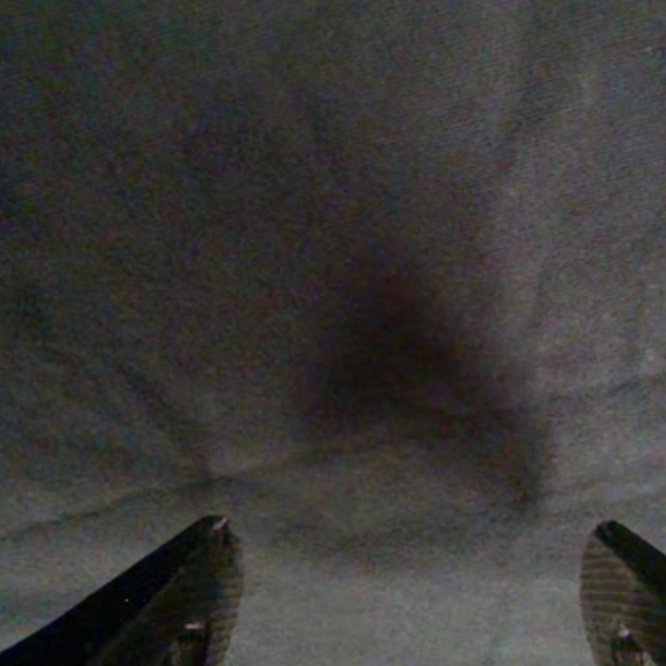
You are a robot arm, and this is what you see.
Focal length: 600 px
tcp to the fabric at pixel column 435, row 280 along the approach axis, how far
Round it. 0.02 m
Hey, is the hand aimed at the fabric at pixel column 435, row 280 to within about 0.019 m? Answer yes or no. No
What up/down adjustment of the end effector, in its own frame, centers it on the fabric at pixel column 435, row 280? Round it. 0.04 m up
